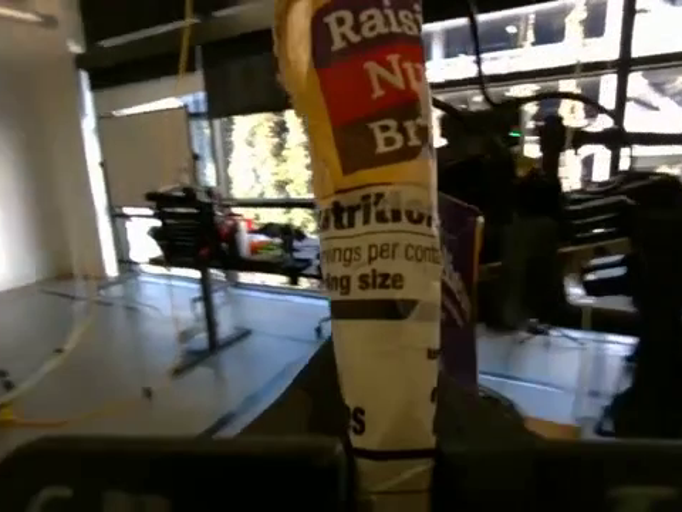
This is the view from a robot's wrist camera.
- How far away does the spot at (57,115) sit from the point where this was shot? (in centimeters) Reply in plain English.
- Seen from the camera, the spot at (57,115) lies at a depth of 407.0 cm.
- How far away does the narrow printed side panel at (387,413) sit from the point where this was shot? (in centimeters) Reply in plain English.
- Seen from the camera, the narrow printed side panel at (387,413) lies at a depth of 7.3 cm.
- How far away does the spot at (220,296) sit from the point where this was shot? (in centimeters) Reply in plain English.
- Seen from the camera, the spot at (220,296) lies at a depth of 418.5 cm.
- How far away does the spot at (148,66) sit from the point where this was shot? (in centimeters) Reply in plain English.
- Seen from the camera, the spot at (148,66) lies at a depth of 393.2 cm.
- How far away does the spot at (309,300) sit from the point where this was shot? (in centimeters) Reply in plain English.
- Seen from the camera, the spot at (309,300) lies at a depth of 407.0 cm.
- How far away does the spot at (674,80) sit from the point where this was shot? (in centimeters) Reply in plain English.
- Seen from the camera, the spot at (674,80) lies at a depth of 293.6 cm.
